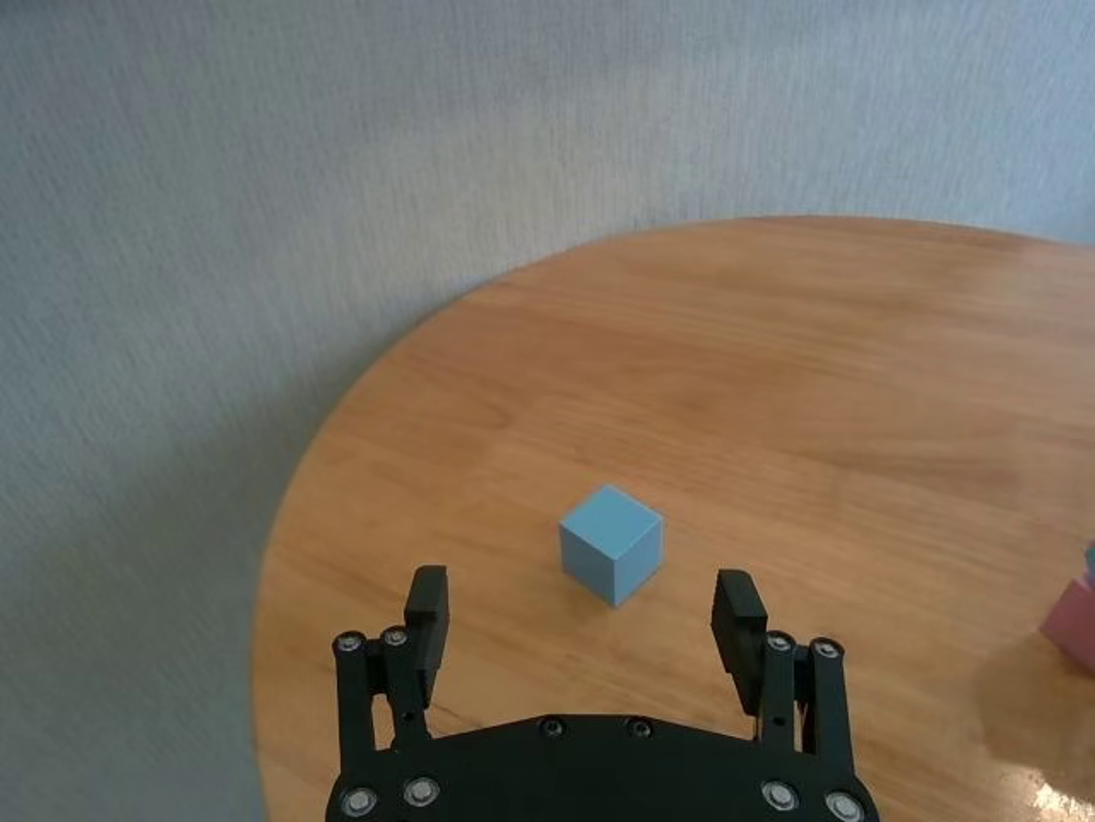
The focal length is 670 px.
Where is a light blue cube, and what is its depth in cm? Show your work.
Pixel: (609, 535)
Endpoints: (572, 512), (653, 573)
Apparent size = √((653 - 572)² + (573 - 512)²) = 101 px
Actual size ≈ 4.3 cm
Distance from the camera = focal length × actual size / apparent size = 670 × 4.3 / 101 = 28.5 cm
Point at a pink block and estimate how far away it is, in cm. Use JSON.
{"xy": [1070, 624], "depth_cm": 23.6}
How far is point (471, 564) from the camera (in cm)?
29.6
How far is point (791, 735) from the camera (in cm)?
11.8
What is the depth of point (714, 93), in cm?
53.9
